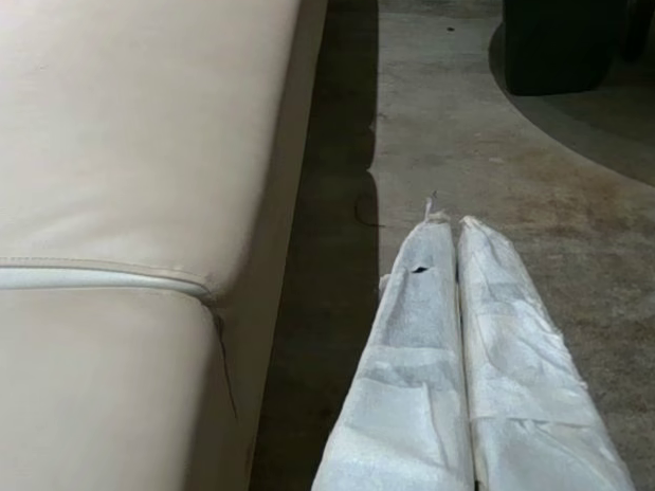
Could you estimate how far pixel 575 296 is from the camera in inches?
41.40

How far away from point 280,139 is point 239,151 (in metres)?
0.10

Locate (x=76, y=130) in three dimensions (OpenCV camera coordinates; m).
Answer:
(-0.217, -0.099, 0.625)

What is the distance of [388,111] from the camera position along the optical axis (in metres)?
1.48

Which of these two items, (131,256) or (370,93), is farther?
(370,93)

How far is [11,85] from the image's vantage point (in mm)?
682

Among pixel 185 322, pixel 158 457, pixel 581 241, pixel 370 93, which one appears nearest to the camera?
pixel 158 457

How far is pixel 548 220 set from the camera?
46.93 inches

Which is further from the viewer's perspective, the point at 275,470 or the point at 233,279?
the point at 275,470

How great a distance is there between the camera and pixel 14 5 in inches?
31.96

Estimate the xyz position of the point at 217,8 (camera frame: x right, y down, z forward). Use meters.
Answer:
(-0.126, -0.273, 0.821)

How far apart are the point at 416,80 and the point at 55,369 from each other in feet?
4.21

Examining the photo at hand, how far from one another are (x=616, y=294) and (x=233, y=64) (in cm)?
69.6

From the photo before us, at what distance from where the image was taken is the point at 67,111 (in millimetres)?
648

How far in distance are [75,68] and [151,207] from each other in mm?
240

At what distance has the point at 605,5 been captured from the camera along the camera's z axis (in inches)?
53.95

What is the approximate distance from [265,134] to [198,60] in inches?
5.38

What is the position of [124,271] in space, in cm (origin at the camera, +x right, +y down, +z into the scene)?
(-14.3, 1.9, 49.9)

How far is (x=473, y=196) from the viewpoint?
4.096ft

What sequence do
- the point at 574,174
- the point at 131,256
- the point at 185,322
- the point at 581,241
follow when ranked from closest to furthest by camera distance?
the point at 185,322, the point at 131,256, the point at 581,241, the point at 574,174

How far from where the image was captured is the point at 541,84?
4.915 ft

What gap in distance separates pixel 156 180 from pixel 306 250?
579mm
